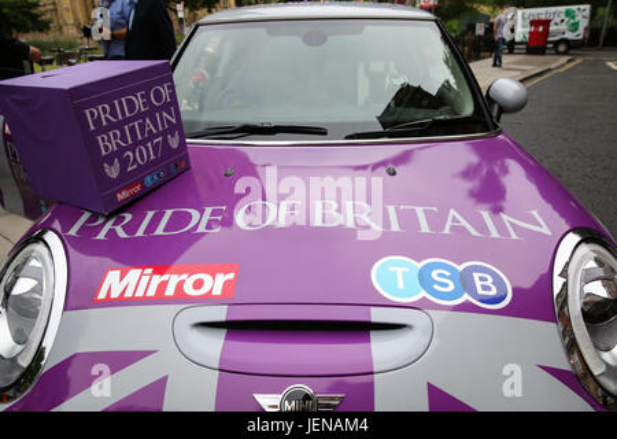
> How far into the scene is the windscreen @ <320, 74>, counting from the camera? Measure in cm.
275.0 cm or so.
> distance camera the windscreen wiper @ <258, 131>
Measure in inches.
100.4 in from the camera.
